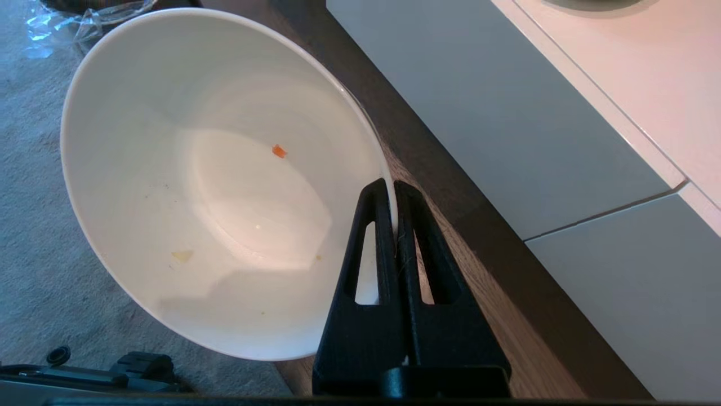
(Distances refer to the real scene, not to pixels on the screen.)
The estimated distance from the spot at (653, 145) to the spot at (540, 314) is 0.43 metres.
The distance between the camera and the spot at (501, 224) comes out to 0.72 metres.
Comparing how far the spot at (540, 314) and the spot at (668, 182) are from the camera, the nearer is the spot at (668, 182).
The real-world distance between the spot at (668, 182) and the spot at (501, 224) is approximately 0.39 metres.
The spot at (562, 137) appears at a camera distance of 0.40 metres.
